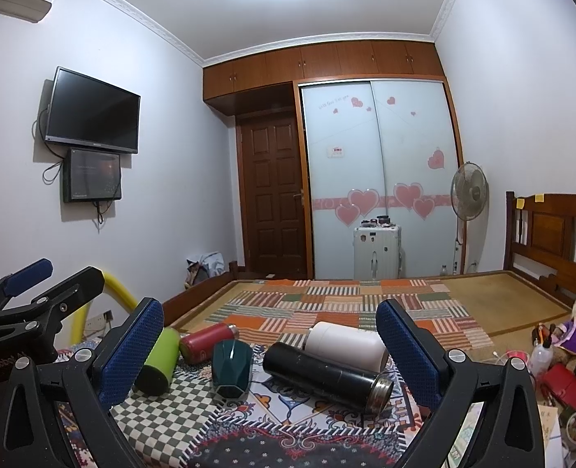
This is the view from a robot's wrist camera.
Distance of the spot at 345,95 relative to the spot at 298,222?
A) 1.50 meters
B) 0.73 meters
A)
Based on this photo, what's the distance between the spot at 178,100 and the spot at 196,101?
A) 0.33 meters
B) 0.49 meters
A)
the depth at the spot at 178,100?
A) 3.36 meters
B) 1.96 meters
B)
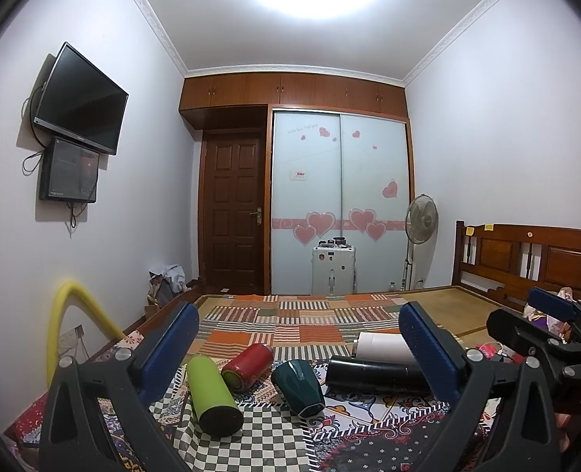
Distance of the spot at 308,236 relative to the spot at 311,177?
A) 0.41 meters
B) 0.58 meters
B)
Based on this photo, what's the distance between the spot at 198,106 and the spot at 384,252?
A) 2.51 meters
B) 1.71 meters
A)
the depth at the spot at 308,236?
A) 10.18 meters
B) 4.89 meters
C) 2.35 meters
C)
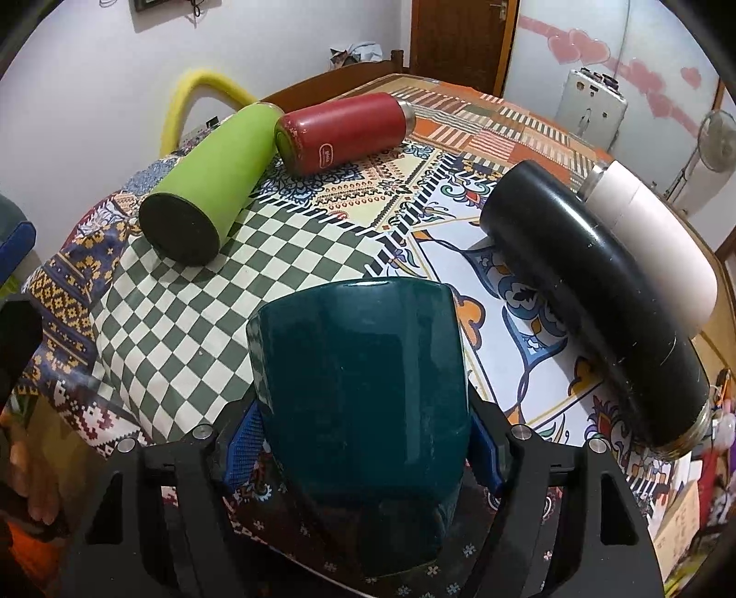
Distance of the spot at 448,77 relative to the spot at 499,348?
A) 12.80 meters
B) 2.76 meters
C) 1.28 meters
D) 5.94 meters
B)
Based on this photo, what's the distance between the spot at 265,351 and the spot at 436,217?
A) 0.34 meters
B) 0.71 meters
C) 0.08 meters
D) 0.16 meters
D)
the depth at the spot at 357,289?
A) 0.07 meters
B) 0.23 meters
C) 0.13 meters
A)
